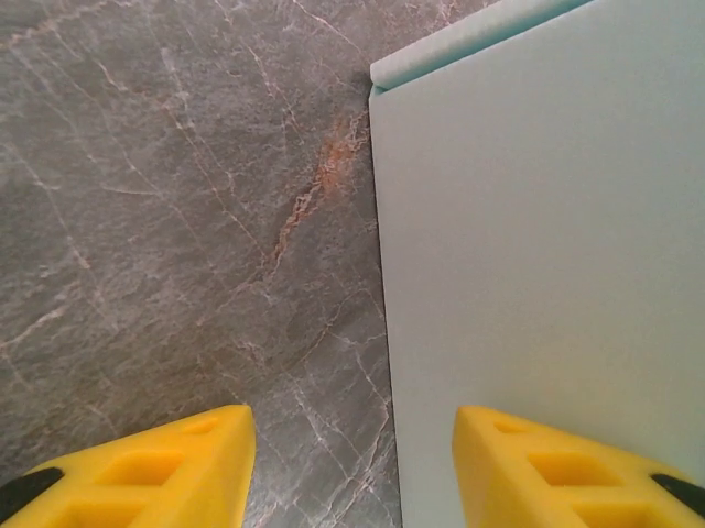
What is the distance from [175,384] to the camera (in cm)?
8.7

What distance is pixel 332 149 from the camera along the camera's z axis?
0.368 ft

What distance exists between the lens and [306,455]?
0.111m

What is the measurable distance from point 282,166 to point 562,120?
0.195 ft

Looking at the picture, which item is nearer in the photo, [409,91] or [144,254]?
[144,254]

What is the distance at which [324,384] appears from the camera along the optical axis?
114 mm

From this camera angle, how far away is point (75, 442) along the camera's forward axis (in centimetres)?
7.5

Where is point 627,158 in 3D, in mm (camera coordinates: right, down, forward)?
(45, -17, 68)

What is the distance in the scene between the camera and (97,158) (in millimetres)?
76

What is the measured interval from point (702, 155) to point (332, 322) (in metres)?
0.082

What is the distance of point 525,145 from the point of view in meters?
0.082

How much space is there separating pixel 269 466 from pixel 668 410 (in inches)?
3.22

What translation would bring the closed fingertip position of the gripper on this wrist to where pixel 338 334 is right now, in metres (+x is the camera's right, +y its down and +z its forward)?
(-0.003, -0.016, 0.023)

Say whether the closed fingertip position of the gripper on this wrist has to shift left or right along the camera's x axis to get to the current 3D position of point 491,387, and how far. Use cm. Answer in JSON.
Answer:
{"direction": "right", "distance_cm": 3.1}

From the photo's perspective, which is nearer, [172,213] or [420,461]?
[172,213]

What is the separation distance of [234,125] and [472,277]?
6.2cm

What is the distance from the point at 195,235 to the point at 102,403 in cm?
3.5

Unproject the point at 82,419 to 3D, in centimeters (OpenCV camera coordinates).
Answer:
(-4.7, 2.7, 7.6)

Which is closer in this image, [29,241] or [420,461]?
[29,241]

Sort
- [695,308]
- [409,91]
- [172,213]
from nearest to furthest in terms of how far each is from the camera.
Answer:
[695,308] → [172,213] → [409,91]

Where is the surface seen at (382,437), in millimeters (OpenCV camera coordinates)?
(11, 52, 130)

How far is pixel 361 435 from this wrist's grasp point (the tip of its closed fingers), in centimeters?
3.4

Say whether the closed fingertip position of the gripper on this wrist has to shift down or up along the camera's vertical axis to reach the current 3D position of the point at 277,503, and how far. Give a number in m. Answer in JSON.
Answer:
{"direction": "down", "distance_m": 0.024}

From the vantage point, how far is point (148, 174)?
0.268 ft

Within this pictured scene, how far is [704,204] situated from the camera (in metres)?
0.061

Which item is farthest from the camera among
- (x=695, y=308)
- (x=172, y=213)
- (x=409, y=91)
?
(x=409, y=91)

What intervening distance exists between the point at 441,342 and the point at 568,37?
0.070m
